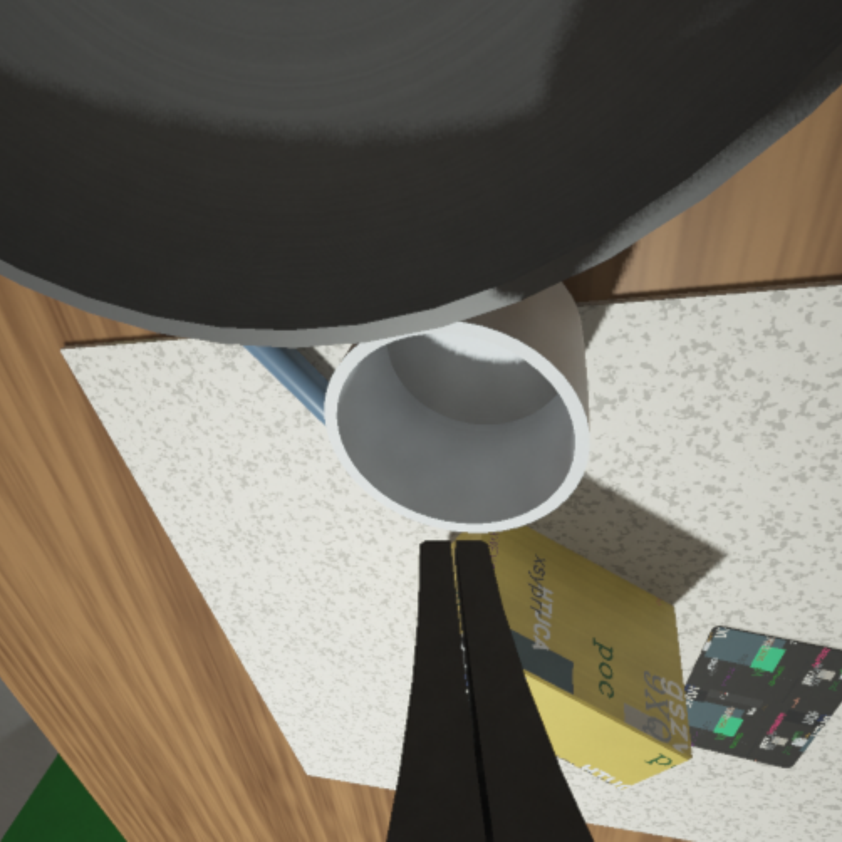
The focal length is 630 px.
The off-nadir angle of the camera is 40 deg.
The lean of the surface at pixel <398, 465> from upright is 2 deg.
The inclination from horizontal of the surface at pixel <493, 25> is 32 deg.
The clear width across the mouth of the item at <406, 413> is 5.8 centimetres.
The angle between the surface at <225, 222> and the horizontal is 45 deg.
